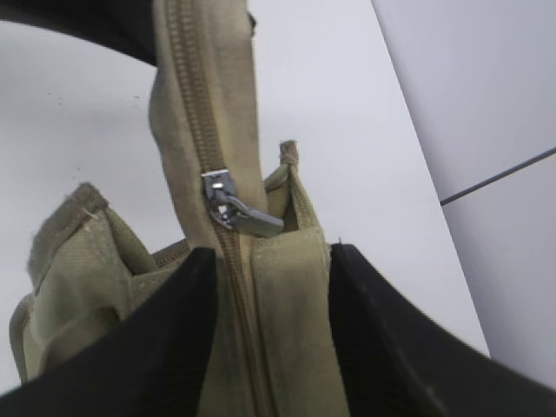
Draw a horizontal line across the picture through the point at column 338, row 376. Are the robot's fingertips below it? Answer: no
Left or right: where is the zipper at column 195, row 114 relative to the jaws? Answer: left
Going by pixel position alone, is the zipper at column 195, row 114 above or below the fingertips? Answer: above
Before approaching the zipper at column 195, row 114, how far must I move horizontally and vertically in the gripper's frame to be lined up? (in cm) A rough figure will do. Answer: left 2 and up 4
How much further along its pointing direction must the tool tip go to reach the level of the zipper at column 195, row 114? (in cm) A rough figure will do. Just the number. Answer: 2
